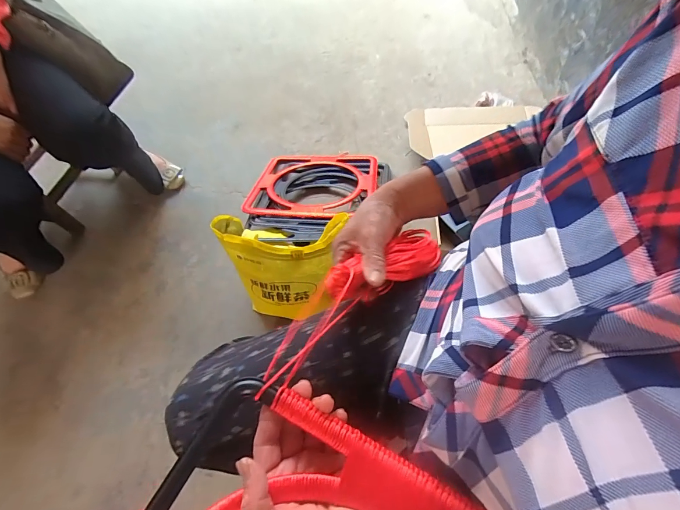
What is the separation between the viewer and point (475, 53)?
1.18m

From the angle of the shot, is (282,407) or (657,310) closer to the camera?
(657,310)

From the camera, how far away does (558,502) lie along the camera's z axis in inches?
7.36

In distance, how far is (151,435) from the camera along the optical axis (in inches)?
27.61

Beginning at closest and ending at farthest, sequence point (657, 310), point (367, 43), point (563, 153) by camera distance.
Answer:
point (657, 310)
point (563, 153)
point (367, 43)

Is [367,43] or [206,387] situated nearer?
[206,387]

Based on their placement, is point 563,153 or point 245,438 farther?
point 245,438

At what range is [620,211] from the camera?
0.19 metres

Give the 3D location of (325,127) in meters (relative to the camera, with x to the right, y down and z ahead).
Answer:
(-0.049, -0.418, 1.116)

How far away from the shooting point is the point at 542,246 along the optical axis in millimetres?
233

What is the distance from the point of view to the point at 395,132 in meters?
1.07

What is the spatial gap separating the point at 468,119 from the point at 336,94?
0.45 metres

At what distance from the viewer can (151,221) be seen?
0.99 m

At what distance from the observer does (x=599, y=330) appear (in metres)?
0.18

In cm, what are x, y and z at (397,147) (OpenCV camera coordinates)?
(17.7, -33.4, 104.9)

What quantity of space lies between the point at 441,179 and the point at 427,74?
97.3 cm

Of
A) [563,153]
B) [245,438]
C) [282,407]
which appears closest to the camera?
[563,153]

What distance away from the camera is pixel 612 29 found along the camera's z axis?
79.7 centimetres

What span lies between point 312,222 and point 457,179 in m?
0.46

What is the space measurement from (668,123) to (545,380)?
0.16 m

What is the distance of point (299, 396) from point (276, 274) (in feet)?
1.24

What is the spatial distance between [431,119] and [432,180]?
0.79 m

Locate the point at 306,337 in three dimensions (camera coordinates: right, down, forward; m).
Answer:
(-0.039, 0.096, 0.394)
